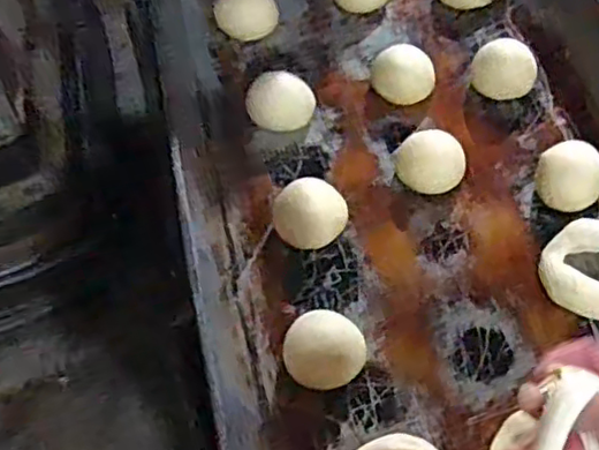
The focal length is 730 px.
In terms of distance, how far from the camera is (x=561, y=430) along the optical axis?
1.059 ft

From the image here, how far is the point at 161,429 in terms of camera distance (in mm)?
682

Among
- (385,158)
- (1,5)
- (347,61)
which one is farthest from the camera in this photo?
(347,61)

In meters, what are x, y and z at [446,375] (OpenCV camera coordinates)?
(0.109, 0.111, 0.520)

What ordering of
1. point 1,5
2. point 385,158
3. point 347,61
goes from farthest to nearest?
point 347,61 > point 385,158 > point 1,5

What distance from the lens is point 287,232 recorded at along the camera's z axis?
1.936ft

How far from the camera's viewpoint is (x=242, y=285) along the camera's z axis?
1.904 ft

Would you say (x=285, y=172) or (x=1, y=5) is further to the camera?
(x=285, y=172)

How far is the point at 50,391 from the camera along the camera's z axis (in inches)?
28.23

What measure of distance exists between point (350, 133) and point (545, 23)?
24.1cm

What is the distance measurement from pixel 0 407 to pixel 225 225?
290mm

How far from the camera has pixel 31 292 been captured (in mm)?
721

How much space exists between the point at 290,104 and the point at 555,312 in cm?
29.6

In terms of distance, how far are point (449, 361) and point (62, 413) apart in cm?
37.5

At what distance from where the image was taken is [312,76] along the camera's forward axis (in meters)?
0.70

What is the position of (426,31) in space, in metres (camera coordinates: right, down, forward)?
(0.127, -0.187, 0.716)

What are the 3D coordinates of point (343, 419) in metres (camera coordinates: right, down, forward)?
(0.033, 0.139, 0.516)

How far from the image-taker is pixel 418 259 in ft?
1.87

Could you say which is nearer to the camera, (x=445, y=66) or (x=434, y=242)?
(x=434, y=242)

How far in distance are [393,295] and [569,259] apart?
0.14 m

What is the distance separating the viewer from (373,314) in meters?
0.55

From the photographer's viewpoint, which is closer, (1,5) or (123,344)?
(1,5)

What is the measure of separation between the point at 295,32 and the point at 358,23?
62mm
